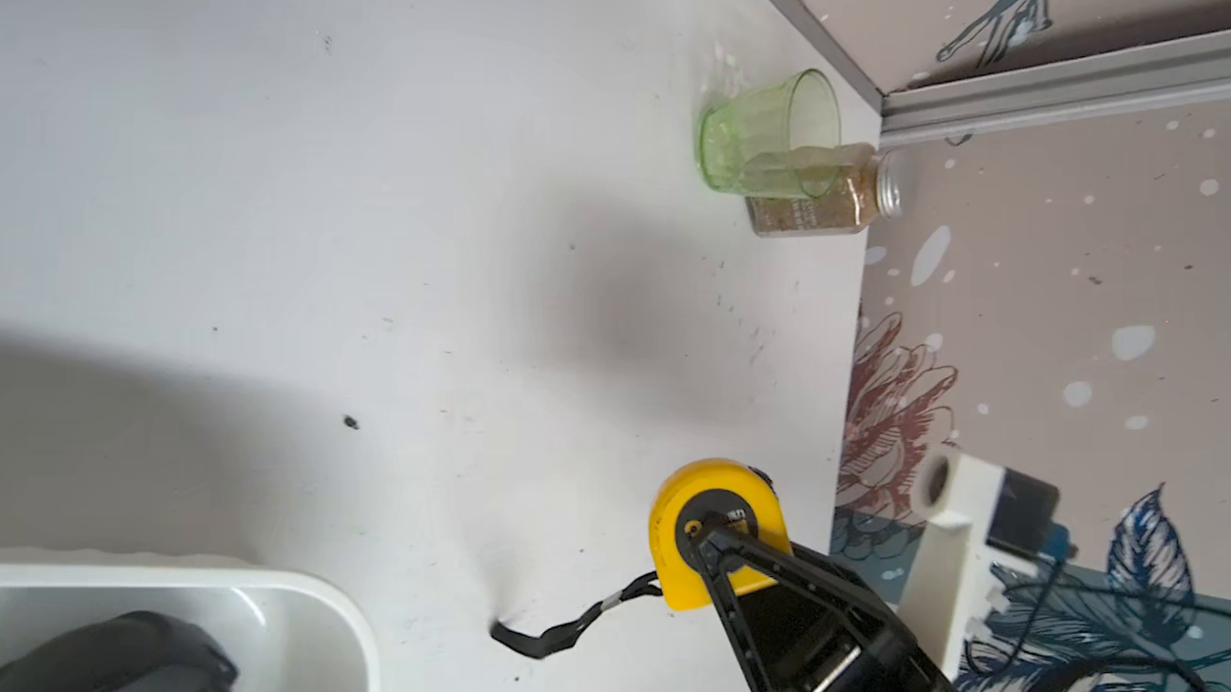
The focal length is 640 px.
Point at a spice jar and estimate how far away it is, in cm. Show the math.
Pixel: (860, 200)
Opposite edges: (749, 208), (900, 179)
Apparent span = sqrt((900 - 749)^2 + (208 - 179)^2) = 154 px
True span ≈ 11.2 cm
Depth = focal length * true span / apparent span = 640 * 11.2 / 154 = 46.5 cm
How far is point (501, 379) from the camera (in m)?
0.343
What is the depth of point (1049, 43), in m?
0.636
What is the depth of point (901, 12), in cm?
60.1
